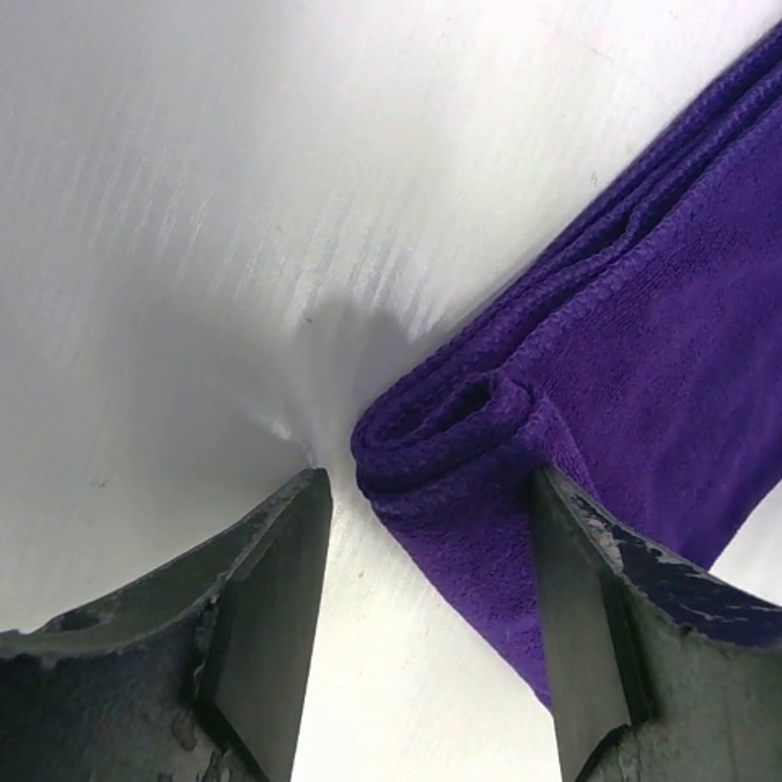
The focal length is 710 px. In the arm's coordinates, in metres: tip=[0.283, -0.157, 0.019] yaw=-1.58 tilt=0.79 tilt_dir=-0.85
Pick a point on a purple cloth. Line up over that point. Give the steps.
Purple cloth: at (658, 367)
Going straight down, the gripper lands at: (421, 479)
Offset right in the picture ≈ 0.086 m
Offset up in the picture ≈ 0.005 m
Picture right, in the arm's axes = (cos(yaw), sin(yaw)) = (cos(-1.58), sin(-1.58)) = (-0.009, -1.000)
Picture up, in the arm's axes = (-sin(yaw), cos(yaw)) = (1.000, -0.009)
Move = offset right · picture right + offset up · picture up = 0.086 · (-0.009, -1.000) + 0.005 · (1.000, -0.009) = (0.004, -0.086) m
New position = tip + move = (0.283, -0.157) + (0.004, -0.086) = (0.287, -0.243) m
Distance to move = √(0.004² + (-0.086)²) = 0.086 m
Lined up already (within 0.02 m)? 0.086 ≥ 0.02, so no
